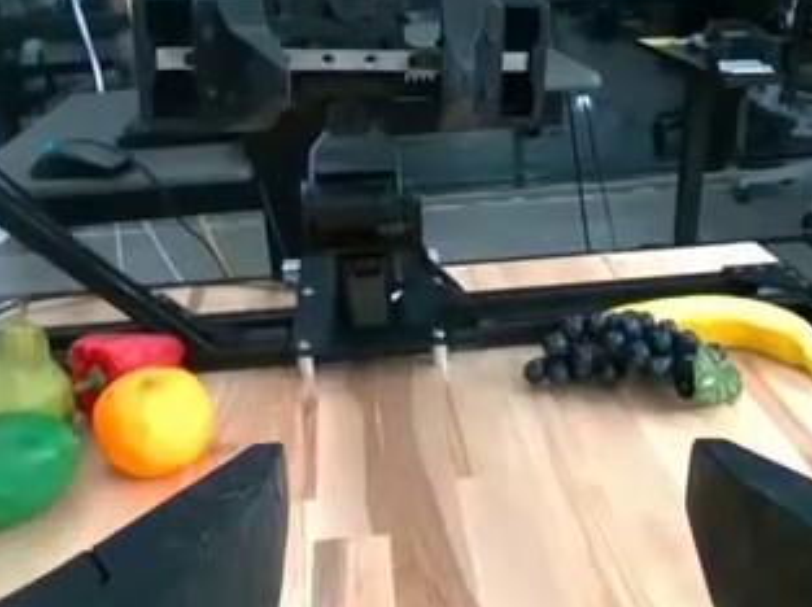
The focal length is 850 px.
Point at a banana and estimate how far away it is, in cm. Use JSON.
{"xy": [730, 320], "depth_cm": 65.3}
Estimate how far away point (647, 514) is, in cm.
48.9
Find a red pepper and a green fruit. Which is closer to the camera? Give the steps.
Red pepper: at (112, 354), depth ≈ 58.4 cm
Green fruit: at (3, 468), depth ≈ 48.5 cm
Depths: 48.5 < 58.4
Answer: green fruit
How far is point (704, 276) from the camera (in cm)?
76.3
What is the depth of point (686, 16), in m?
3.44
